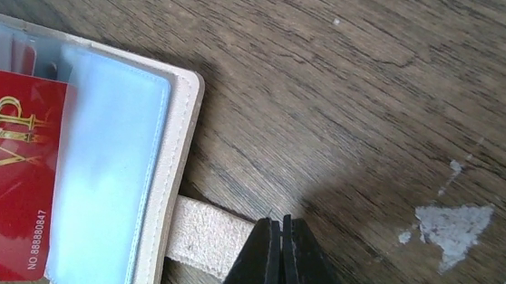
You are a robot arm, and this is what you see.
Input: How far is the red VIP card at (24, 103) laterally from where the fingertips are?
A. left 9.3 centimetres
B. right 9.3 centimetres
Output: A.
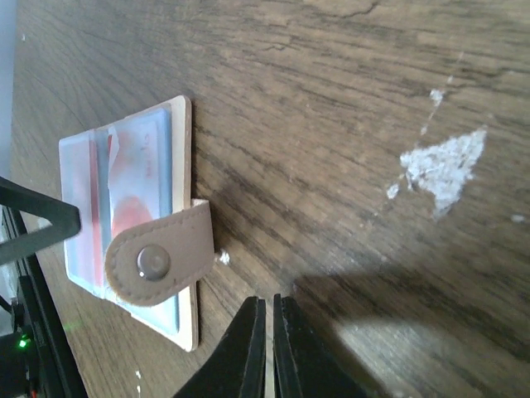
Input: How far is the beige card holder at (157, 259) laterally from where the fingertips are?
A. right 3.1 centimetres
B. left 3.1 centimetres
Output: B.
